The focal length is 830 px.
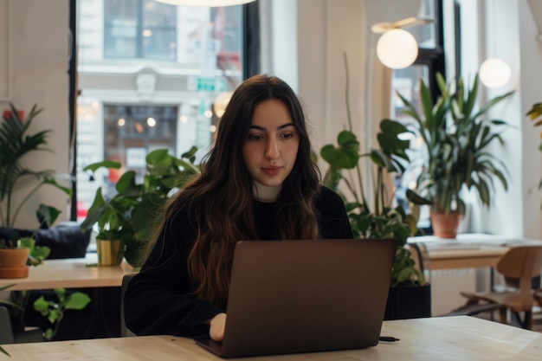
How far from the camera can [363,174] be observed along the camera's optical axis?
6.77 metres

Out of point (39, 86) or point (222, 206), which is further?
point (39, 86)

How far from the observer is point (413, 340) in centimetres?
184

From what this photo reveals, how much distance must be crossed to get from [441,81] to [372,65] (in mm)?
773

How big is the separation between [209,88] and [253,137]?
4.74 metres

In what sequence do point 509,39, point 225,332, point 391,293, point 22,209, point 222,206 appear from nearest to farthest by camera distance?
point 225,332 → point 222,206 → point 391,293 → point 22,209 → point 509,39

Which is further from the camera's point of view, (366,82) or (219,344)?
(366,82)

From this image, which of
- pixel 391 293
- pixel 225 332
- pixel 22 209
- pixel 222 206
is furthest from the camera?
pixel 22 209

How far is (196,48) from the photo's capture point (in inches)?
271

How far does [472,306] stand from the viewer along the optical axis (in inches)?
222

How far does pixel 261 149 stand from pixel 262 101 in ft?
0.48

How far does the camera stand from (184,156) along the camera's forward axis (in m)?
4.19

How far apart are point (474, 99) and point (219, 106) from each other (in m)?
2.17

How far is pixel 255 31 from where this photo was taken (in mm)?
7047

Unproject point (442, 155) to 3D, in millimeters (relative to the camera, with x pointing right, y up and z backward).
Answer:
(1451, 212, -6969)

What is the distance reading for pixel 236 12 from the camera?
705 cm

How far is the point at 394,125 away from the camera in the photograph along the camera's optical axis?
4434 mm

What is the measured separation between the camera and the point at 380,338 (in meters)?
1.86

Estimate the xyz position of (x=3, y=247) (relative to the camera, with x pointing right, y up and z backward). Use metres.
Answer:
(-1.22, -0.30, -3.75)

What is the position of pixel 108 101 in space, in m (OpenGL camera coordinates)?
(-1.31, 0.63, -6.64)

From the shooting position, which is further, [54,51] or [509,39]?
[509,39]

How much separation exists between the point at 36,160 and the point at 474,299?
11.0 feet

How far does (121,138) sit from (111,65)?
0.60 m
